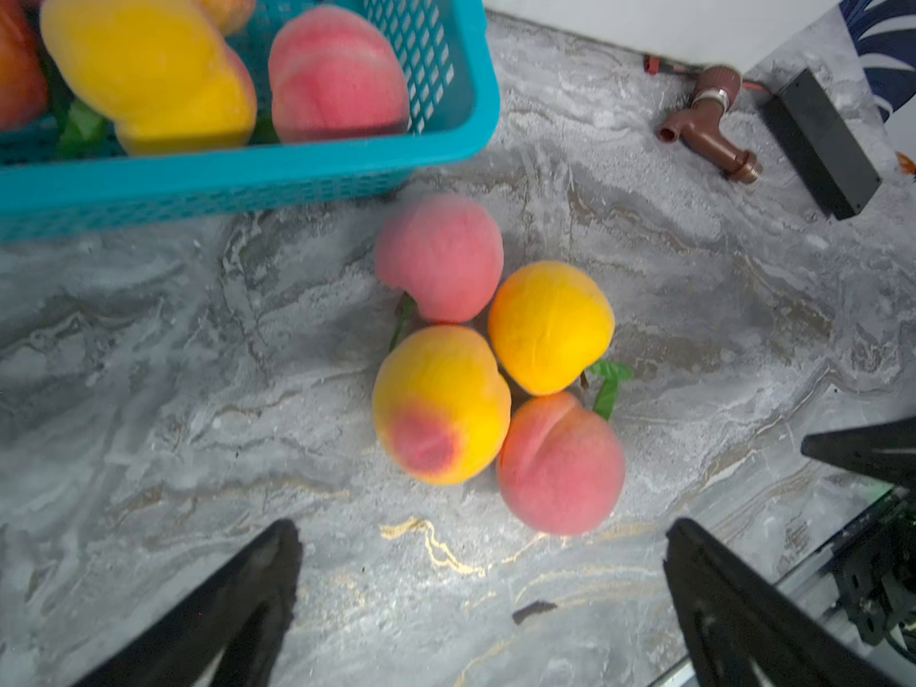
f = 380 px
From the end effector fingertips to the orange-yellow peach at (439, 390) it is 10.1 centimetres.
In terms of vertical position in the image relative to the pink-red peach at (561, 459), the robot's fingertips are further down.
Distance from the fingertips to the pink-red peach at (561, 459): 11.9 centimetres.
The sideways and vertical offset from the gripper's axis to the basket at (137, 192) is 12.1 centimetres left and 6.6 centimetres up.
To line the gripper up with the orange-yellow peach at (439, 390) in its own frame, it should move 2.3 centimetres left and 2.5 centimetres down.
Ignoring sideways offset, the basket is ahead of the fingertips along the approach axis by 7.6 centimetres.
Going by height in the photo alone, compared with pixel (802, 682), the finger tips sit higher.
